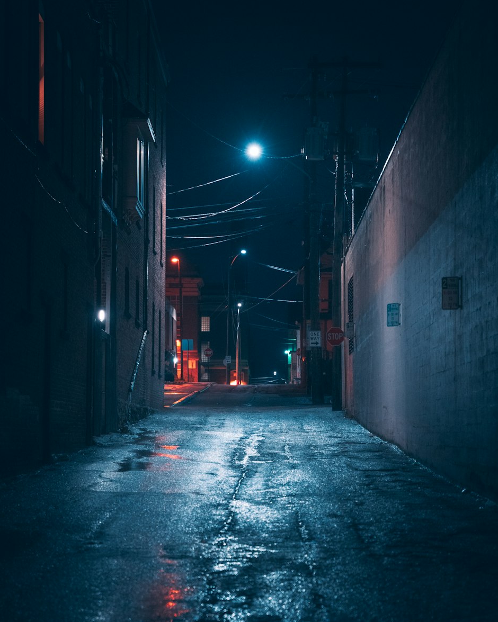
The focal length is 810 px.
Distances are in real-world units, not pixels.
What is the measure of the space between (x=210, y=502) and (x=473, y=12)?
6.22 meters

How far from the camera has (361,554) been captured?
20.2ft

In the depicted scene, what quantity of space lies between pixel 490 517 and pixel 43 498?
4.76 metres

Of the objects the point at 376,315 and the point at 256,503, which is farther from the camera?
the point at 376,315

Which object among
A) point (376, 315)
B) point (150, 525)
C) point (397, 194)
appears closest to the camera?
point (150, 525)

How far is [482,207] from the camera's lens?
8.72 meters

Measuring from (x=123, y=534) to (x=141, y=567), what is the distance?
1219mm

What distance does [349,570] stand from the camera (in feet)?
18.5

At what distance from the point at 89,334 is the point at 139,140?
7922mm

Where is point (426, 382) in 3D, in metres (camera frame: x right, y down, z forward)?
(2.61, 1.05, 11.92)

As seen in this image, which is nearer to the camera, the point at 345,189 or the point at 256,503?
the point at 256,503

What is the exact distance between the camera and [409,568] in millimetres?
5675

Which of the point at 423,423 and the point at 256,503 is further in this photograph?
the point at 423,423

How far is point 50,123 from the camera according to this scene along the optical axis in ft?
44.5

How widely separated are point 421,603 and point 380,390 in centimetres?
1297

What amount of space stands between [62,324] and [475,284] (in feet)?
26.4

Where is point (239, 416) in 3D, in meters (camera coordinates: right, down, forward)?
(-0.29, 3.18, 24.39)

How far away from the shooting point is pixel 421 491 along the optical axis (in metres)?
9.43

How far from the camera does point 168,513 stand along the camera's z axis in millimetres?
7952

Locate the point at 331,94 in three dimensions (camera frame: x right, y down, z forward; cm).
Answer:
(314, -825, 3102)

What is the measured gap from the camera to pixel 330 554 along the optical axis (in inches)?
242

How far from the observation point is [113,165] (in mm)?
20438

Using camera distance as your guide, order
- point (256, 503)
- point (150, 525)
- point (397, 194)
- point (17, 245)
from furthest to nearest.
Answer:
point (397, 194)
point (17, 245)
point (256, 503)
point (150, 525)
